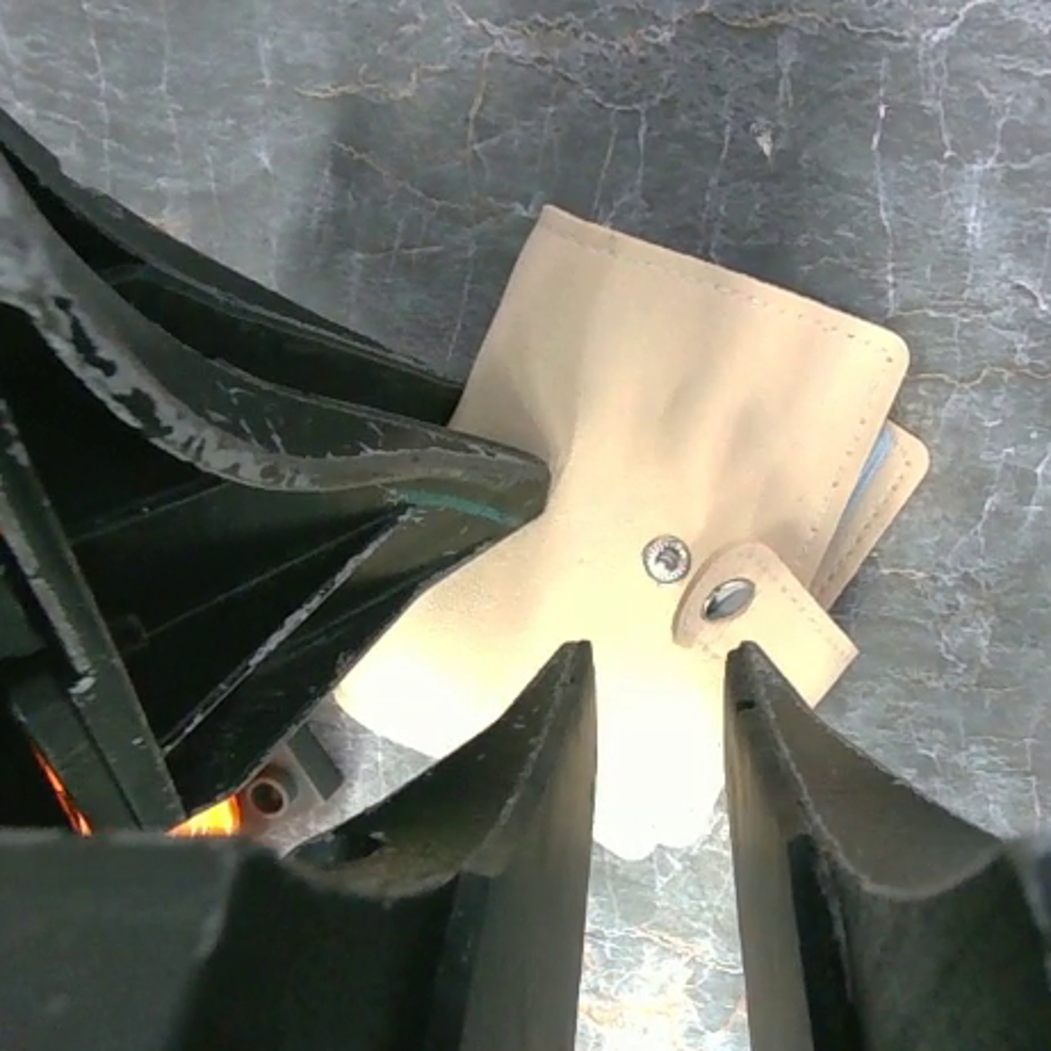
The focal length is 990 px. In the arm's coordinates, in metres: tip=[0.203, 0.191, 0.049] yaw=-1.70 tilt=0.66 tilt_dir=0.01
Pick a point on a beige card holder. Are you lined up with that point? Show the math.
Beige card holder: pixel (691, 388)
Spot straight below the gripper: (679, 604)
Error right in the image: about 0.003 m
Error up in the image: about 0.039 m
Image right, in the arm's axes = (cos(yaw), sin(yaw)) = (cos(-1.70), sin(-1.70)) = (-0.129, -0.992)
Image up, in the arm's axes = (-sin(yaw), cos(yaw)) = (0.992, -0.129)
Move = error right * image right + error up * image up = 0.003 * (-0.129, -0.992) + 0.039 * (0.992, -0.129) = (0.038, -0.008) m
Goal = tip + move = (0.203, 0.191) + (0.038, -0.008) = (0.241, 0.183) m
Distance to move = sqrt(0.038^2 + (-0.008)^2) = 0.039 m
Lined up (within 0.02 m)? 0.039 >= 0.02, so no
